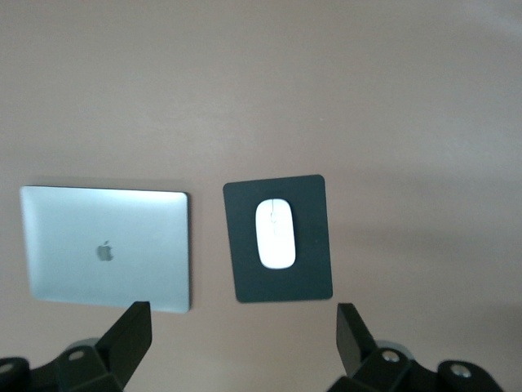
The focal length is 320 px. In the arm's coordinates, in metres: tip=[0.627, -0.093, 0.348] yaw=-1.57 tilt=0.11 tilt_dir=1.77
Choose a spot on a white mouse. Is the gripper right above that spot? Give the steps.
White mouse: at (274, 224)
Spot straight below the gripper: (280, 216)
Gap right in the image ≈ -0.010 m
Gap up in the image ≈ -0.012 m
Image right, in the arm's axes = (cos(yaw), sin(yaw)) = (cos(-1.57), sin(-1.57)) = (0.001, -1.000)
Image up, in the arm's axes = (-sin(yaw), cos(yaw)) = (1.000, 0.001)
Move = gap right × image right + gap up × image up = -0.010 × (0.001, -1.000) + (-0.012) × (1.000, 0.001) = (-0.012, 0.010) m
New position = tip + move = (0.627, -0.093) + (-0.012, 0.010) = (0.615, -0.083) m
Distance to move = √((-0.012)² + 0.010²) = 0.016 m
Lined up (within 0.02 m)? 0.016 < 0.02, so yes
